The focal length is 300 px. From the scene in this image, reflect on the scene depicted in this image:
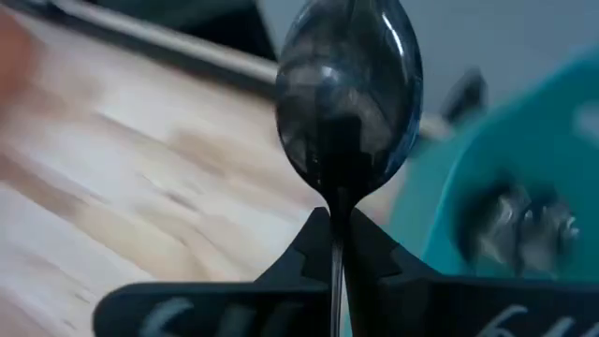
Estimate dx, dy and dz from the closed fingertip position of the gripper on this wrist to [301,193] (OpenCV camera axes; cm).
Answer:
(-1.2, 0.5, 21.2)

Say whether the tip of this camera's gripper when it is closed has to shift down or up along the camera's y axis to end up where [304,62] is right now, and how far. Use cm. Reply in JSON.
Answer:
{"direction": "up", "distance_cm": 5.1}

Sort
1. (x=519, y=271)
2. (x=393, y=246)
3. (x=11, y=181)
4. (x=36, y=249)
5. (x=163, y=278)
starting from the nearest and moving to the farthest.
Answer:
1. (x=393, y=246)
2. (x=519, y=271)
3. (x=163, y=278)
4. (x=36, y=249)
5. (x=11, y=181)

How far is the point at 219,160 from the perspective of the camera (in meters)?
0.348

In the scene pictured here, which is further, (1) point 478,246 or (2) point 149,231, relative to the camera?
(2) point 149,231

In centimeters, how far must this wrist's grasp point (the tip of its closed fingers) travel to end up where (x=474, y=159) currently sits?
18.3

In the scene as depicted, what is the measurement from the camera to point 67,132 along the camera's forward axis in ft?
1.289

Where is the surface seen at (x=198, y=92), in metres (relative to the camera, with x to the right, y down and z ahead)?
(-0.132, -0.099, 0.383)

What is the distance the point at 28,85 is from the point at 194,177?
0.310m

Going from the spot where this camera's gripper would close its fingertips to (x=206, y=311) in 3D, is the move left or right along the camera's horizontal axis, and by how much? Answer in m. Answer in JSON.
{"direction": "left", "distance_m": 0.022}

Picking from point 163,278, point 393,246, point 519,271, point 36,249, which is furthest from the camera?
point 36,249

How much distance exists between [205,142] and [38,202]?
0.217m

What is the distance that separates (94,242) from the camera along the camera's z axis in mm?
336

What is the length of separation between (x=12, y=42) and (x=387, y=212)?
0.541m

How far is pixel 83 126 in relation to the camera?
392 millimetres

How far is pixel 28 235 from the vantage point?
1.152ft

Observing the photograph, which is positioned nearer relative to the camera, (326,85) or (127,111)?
(326,85)

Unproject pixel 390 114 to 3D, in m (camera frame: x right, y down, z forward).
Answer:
(0.025, -0.016, 0.087)

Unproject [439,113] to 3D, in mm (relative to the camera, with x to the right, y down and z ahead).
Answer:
(151, -63, 336)

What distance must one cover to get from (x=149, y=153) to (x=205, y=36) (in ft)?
1.957

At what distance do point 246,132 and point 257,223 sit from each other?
0.354 ft

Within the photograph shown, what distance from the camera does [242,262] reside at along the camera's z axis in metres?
0.306

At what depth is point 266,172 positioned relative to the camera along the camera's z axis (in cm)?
33.5

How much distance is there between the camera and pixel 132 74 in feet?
1.343

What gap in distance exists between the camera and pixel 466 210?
26.5 cm

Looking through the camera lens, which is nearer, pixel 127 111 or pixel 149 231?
pixel 149 231

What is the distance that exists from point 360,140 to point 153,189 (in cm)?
32.3
